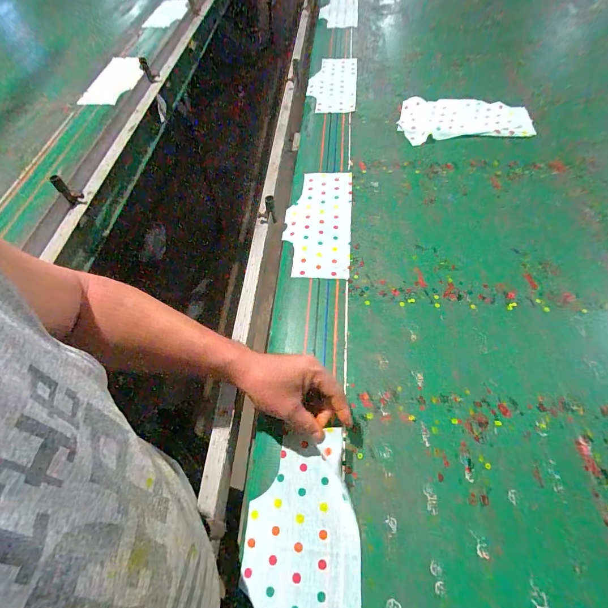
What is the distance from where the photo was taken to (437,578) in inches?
14.59

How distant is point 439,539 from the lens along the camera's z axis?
0.39m

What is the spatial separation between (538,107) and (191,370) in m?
0.97

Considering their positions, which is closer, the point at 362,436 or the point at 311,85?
the point at 362,436

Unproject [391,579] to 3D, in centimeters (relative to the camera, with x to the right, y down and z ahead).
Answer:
(9.7, 30.6, 37.2)

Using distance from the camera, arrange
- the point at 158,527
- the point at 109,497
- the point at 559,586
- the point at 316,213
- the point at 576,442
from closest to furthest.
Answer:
1. the point at 109,497
2. the point at 158,527
3. the point at 559,586
4. the point at 576,442
5. the point at 316,213

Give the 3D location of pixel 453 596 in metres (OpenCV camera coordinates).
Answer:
(0.162, 0.317, 0.362)

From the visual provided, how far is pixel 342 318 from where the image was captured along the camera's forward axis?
0.55 metres

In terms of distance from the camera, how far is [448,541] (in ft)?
1.27

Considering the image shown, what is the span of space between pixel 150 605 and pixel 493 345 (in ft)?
1.66

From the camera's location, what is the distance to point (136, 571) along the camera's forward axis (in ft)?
0.75

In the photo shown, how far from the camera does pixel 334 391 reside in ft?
1.35

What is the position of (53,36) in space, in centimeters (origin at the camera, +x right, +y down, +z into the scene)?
(-63.7, -68.0, 85.1)

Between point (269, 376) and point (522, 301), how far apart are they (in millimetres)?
436

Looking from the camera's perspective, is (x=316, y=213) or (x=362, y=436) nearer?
(x=362, y=436)

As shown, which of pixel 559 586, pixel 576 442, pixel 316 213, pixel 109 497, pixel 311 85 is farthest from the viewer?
pixel 311 85

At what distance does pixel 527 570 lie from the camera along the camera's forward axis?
37.2 centimetres

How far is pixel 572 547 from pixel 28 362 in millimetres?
565

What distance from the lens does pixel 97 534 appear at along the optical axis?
0.21 metres

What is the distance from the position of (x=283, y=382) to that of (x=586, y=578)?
0.39 meters

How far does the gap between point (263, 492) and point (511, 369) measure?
1.271ft

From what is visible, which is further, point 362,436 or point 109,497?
point 362,436

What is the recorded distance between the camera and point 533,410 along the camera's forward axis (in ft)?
1.50
